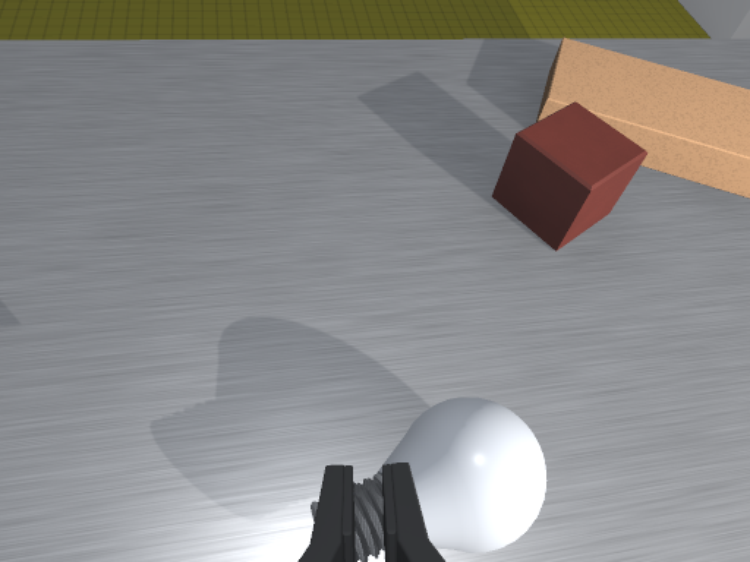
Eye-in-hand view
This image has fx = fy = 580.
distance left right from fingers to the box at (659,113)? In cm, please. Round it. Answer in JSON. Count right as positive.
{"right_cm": 19}
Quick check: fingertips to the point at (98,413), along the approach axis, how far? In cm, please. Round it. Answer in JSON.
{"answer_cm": 9}
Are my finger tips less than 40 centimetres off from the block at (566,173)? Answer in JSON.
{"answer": true}
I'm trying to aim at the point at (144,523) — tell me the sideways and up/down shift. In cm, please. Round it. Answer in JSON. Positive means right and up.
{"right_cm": -8, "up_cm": -6}
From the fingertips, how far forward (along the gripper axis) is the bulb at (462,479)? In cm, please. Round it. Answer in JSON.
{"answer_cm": 4}
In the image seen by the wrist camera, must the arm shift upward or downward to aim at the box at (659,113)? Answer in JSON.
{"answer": "up"}
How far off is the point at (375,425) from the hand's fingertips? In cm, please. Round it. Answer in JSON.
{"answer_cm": 10}
